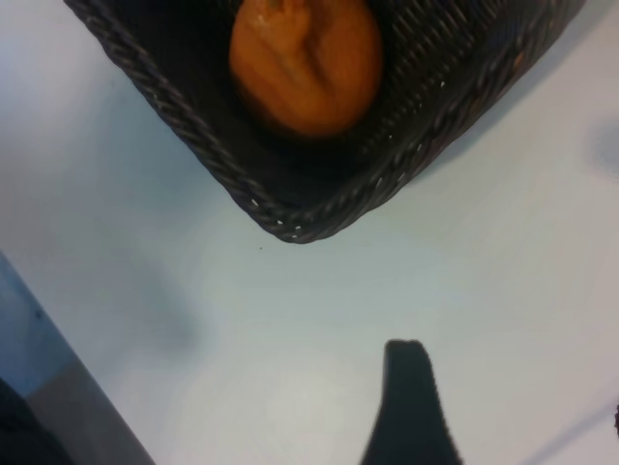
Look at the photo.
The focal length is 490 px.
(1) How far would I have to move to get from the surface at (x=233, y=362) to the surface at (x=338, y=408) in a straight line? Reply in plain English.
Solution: 0.083 meters
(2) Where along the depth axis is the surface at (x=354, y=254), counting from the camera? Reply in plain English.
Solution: The depth is 0.348 meters.
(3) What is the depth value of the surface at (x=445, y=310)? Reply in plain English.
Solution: Its depth is about 0.333 meters.
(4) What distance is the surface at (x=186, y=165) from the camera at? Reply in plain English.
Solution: Close to 0.379 meters.
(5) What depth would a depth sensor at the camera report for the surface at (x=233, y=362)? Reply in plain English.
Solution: Estimated at 0.364 meters.
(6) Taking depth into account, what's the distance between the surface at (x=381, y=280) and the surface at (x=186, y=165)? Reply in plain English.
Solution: Straight line: 0.170 meters.
